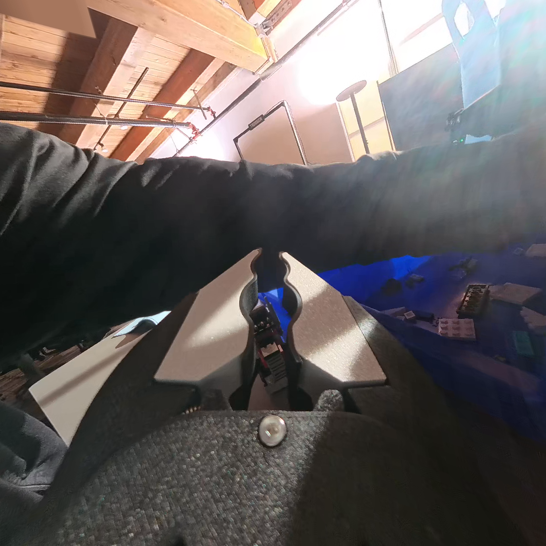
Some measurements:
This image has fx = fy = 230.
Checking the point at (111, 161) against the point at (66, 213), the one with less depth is the point at (66, 213).
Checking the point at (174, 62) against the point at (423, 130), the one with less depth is the point at (423, 130).
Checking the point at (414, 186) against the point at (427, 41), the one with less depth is the point at (414, 186).
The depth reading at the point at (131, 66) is 2.89 m.
